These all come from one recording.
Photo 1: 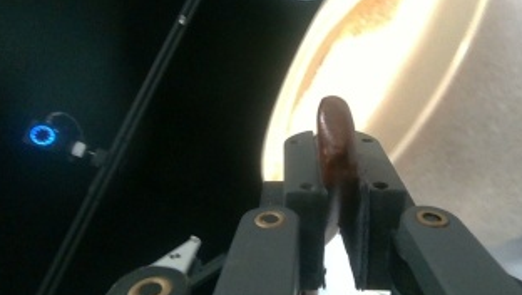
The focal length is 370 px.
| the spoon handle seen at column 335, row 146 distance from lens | 85 millimeters |
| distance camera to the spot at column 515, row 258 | 211 millimeters |
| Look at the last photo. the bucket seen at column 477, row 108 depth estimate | 148 millimeters |
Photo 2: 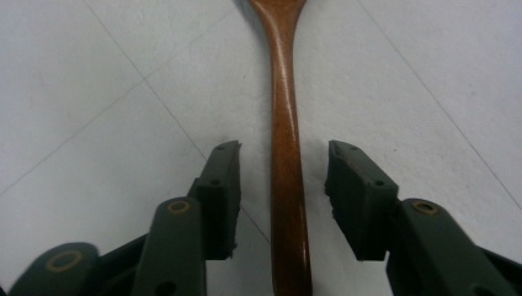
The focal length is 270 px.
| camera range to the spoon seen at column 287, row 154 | 92 millimeters |
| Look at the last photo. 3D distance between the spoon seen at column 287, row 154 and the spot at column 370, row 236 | 36 millimeters |
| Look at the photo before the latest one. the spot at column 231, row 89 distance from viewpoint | 1318 millimeters |
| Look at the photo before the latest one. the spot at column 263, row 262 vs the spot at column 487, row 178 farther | the spot at column 487, row 178 |
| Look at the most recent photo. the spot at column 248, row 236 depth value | 118 millimeters |
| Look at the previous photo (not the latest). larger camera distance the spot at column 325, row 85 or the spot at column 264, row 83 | the spot at column 264, row 83 |
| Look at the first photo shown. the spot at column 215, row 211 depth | 1263 millimeters |
